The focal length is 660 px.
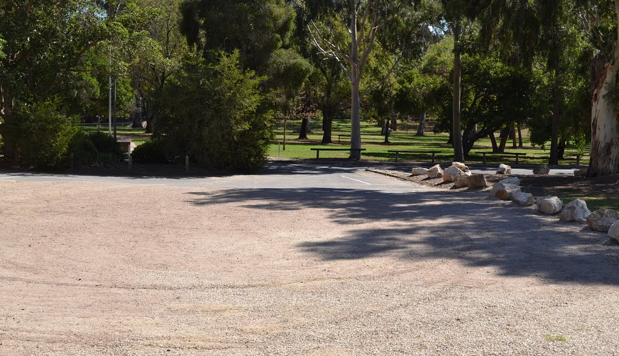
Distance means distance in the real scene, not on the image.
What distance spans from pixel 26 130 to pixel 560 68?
83.4 feet

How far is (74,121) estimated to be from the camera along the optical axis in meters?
26.8

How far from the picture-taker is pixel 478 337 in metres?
6.09

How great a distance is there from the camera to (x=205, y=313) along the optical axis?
691cm

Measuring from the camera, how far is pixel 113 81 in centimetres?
5188

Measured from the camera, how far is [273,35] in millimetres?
35656

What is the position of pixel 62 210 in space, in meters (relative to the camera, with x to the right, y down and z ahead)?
(-5.35, 0.69, 14.32)

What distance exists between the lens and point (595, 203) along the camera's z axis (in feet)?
56.3

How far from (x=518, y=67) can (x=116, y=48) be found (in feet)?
77.2

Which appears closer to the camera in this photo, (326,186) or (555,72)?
(326,186)

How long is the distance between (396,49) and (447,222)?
27.0 meters

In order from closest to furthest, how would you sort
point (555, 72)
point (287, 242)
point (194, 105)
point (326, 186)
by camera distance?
point (287, 242) → point (326, 186) → point (194, 105) → point (555, 72)

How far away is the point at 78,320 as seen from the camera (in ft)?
21.5

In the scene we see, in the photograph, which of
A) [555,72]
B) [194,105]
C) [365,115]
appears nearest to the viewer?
[194,105]

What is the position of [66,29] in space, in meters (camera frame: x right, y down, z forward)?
(-10.01, -6.11, 27.28)

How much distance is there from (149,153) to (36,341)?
24152mm

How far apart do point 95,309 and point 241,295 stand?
1.64 m

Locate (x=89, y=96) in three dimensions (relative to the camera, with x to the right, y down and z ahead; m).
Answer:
(-16.30, -6.04, 48.91)

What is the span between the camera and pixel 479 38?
26953 millimetres

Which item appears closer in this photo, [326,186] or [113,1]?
[326,186]

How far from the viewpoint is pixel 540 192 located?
20.0 metres

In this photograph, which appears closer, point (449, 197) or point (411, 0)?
point (449, 197)

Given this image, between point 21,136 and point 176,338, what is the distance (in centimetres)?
2217
